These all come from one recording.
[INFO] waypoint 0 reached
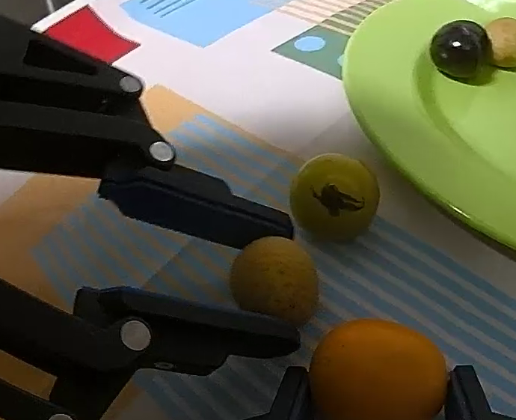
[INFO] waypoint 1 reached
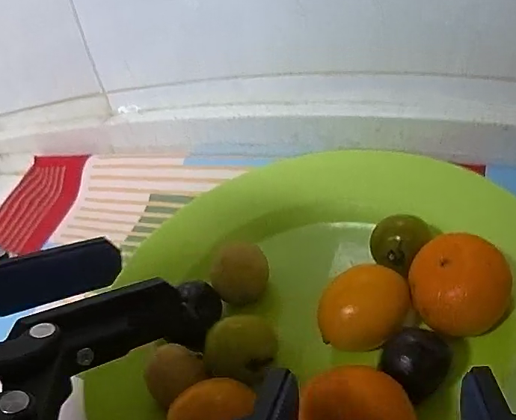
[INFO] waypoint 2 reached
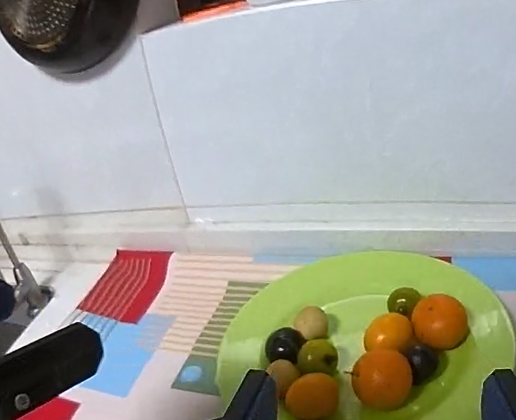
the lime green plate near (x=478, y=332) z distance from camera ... 29.6 cm
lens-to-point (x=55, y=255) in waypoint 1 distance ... 15.4 cm
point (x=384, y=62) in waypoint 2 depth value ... 34.2 cm
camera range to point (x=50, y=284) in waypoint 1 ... 15.3 cm
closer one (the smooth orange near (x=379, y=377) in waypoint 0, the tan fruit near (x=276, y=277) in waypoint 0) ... the smooth orange
